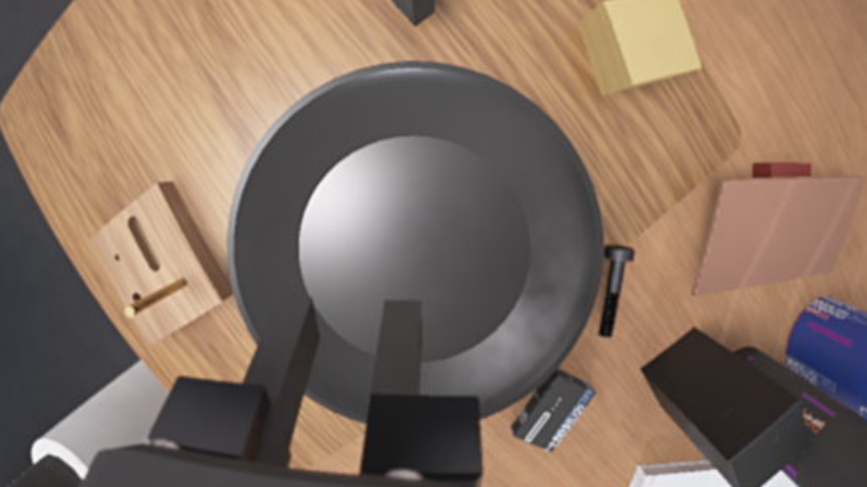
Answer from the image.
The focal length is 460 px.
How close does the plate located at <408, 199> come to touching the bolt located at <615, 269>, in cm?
Roughly 0.7 cm
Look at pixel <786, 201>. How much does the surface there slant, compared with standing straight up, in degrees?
Roughly 68 degrees
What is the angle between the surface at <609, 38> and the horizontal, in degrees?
Roughly 89 degrees
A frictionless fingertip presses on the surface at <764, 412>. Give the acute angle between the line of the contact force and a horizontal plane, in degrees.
Roughly 0 degrees
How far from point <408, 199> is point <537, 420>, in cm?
Roughly 16.0 cm
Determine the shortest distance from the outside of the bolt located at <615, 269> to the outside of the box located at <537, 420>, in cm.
Roughly 3.3 cm
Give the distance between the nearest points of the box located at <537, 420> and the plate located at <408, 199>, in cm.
Roughly 0.9 cm
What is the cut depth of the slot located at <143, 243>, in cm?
Roughly 1.0 cm
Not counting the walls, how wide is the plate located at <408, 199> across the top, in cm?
Roughly 20.8 cm
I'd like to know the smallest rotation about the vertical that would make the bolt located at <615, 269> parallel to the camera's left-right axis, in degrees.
Roughly 85 degrees
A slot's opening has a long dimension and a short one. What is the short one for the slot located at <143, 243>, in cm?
Roughly 1.0 cm
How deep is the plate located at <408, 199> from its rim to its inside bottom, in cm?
Roughly 1.7 cm
